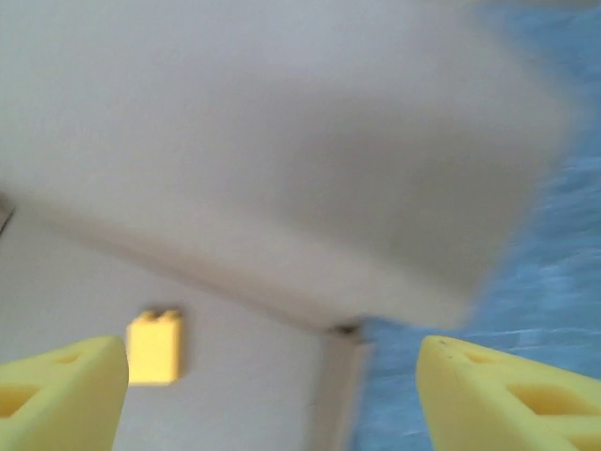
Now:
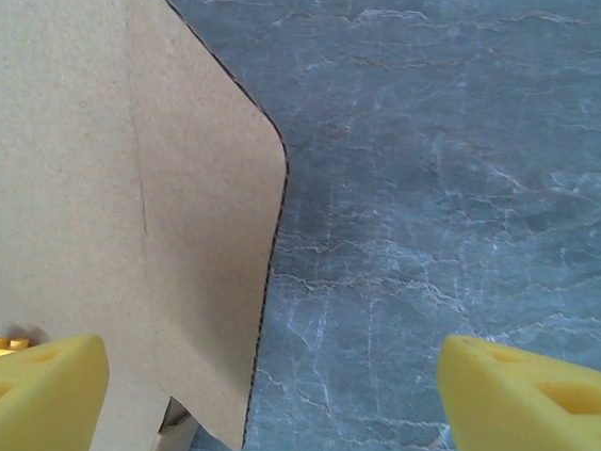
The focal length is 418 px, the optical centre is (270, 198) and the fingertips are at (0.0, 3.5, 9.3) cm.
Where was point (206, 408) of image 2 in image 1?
[422, 309]
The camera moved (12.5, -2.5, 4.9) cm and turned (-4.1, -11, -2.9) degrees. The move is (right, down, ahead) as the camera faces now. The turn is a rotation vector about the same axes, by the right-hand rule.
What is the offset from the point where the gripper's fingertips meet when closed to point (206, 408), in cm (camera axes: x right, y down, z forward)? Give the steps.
In image 1: (422, 309)
Lens distortion: small
Corrected for the turn = (422, 309) rotated by (4.1, 11, 2.9) degrees = (511, 296)
Parallax in x = 511 − 206 = 305 px
Pixels from centre = 511 − 270 = 241 px
Depth = (focal length × move right − pixels from centre × move ahead) ÷ parallax = (418 × 12.5 − 241 × 4.9) ÷ 305 = (5225 − 1180.9) ÷ 305 = 4044.1 ÷ 305 = 13.3 cm
Right of the camera = (x − centre x) × depth ÷ focal length = (206 − 270) × 13.3 ÷ 418 = -2.0 cm
Down from the camera = (y − centre y) × depth ÷ focal length = (408 − 198) × 13.3 ÷ 418 = 6.7 cm
Offset = (right, down, depth) − fingertips = (-2.0, 6.7, 13.3) − (0.0, 3.5, 9.3) = (-2.0, 3.2, 4.0) cm
Is that point where the fingertips would close? no
